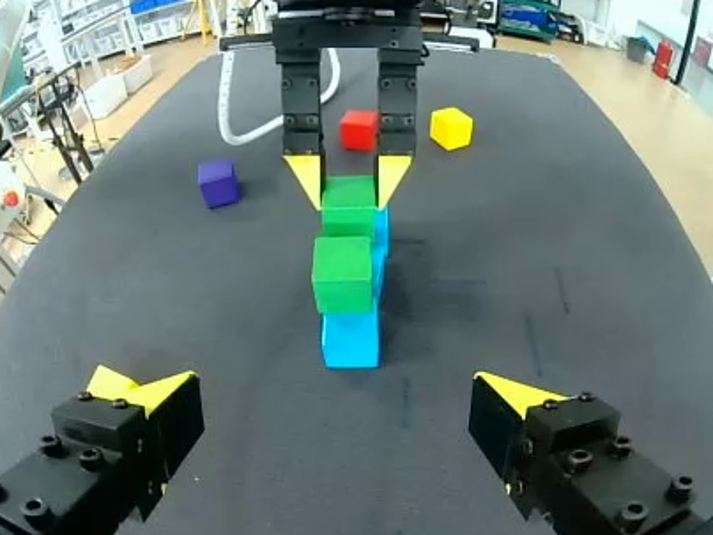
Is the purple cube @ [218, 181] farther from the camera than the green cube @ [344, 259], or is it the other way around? The purple cube.
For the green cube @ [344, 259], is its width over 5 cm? No.
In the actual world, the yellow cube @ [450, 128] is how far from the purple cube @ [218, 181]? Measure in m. Approximately 0.221 m.
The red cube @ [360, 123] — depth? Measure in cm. Approximately 34.4 cm.
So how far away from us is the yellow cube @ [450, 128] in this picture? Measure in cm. Approximately 34.2 cm.
